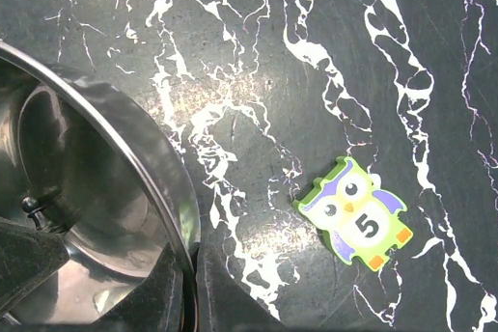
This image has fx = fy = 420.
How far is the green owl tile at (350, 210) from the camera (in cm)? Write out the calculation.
True size: about 6.7 cm
Edges: (317, 178), (390, 249)
Size in the image = sqrt((390 - 317)^2 + (249 - 178)^2) = 102 px
Distance = focal length * true size / size in the image = 420 * 6.7 / 102 = 27.6 cm
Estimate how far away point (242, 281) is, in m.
0.296
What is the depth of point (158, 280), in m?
0.105
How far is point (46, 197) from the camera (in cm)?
19.4
